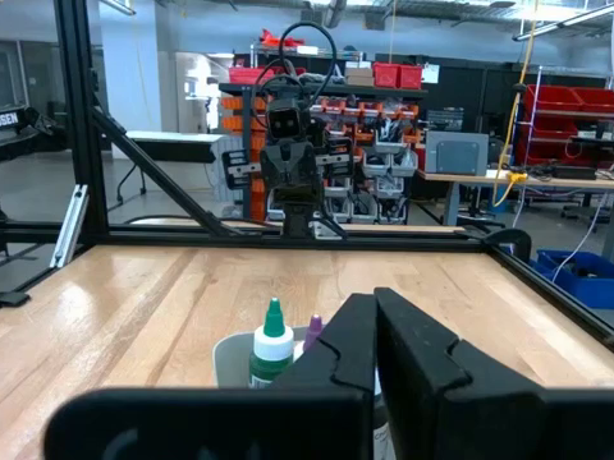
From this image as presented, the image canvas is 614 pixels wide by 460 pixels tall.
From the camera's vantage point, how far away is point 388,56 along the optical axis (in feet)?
14.612

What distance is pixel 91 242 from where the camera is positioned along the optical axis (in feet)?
2.437

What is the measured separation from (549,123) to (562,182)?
5.550 feet

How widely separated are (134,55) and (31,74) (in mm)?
992

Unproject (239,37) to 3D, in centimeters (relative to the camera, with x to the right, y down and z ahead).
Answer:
(-72.3, -209.5, 456.1)

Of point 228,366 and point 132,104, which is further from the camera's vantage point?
point 132,104

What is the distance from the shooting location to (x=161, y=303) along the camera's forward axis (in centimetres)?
54.6

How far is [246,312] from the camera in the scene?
528mm

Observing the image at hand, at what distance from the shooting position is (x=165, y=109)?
4.656 m

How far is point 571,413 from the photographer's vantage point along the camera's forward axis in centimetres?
3.4

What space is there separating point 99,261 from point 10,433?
383mm

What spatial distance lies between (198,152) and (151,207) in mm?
655

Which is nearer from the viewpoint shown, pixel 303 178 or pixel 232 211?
pixel 303 178

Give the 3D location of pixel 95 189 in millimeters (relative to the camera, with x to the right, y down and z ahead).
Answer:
(-360, -69, 730)

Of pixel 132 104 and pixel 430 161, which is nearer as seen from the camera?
pixel 430 161

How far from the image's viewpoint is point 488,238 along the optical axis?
0.771 m

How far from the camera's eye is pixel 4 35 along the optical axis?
417.8cm

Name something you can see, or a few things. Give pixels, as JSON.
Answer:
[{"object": "dark housing", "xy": [7, 124]}]
